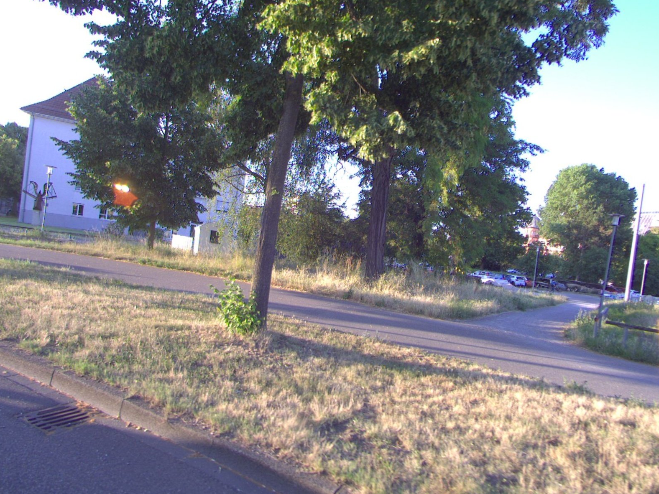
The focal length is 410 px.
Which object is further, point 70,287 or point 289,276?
point 289,276

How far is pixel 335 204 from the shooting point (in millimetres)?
24610

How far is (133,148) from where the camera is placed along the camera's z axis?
52.0 feet

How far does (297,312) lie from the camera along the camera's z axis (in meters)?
9.13

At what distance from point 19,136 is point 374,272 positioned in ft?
292

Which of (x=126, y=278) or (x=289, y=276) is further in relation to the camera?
(x=289, y=276)

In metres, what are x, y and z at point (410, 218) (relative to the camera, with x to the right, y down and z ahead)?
(4.61, -1.56, 23.40)

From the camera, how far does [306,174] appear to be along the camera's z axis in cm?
1919

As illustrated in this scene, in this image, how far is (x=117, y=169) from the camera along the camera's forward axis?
15.4m

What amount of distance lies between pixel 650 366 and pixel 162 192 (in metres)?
16.6

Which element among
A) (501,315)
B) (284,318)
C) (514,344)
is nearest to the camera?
(284,318)

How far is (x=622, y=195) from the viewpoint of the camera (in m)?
76.6

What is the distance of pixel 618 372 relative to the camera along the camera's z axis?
743 cm

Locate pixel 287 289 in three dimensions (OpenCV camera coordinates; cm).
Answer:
(-133, 127, 1281)

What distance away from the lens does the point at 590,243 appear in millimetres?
71444

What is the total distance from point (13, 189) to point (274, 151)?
92.1m

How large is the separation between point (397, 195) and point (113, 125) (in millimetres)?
12548

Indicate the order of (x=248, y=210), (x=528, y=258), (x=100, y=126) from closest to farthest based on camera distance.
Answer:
(x=100, y=126) → (x=248, y=210) → (x=528, y=258)

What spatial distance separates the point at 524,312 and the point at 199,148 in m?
14.3

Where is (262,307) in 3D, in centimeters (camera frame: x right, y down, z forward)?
(-96, 84, 591)

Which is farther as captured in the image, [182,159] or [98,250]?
[182,159]

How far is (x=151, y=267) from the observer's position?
14523 millimetres

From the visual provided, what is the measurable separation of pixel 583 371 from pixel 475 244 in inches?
609
